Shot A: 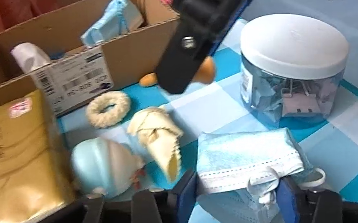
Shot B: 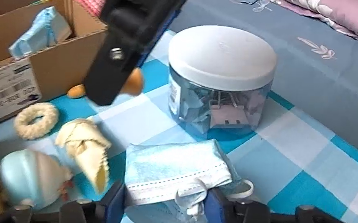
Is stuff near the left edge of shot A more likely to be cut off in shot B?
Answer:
yes
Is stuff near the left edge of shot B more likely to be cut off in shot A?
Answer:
no
